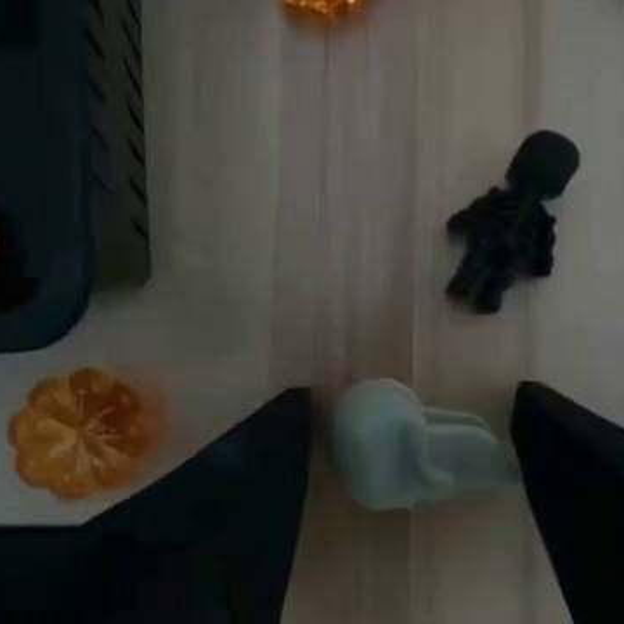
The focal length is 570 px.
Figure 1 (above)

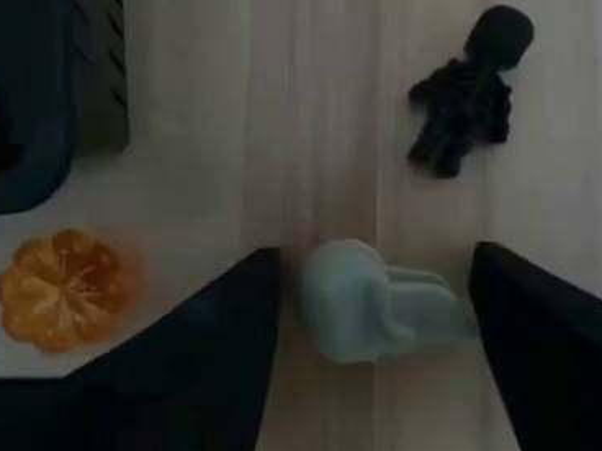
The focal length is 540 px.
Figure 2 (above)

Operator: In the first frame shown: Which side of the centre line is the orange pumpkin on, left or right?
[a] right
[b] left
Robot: [b]
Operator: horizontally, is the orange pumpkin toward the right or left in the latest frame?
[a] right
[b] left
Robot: [b]
